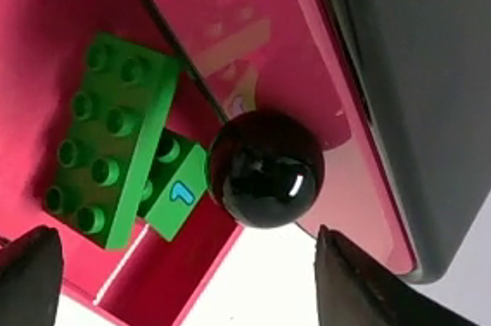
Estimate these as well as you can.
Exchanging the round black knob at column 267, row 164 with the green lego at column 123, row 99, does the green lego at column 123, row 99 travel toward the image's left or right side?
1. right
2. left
1
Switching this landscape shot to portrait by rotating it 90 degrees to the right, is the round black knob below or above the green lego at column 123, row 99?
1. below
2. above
1
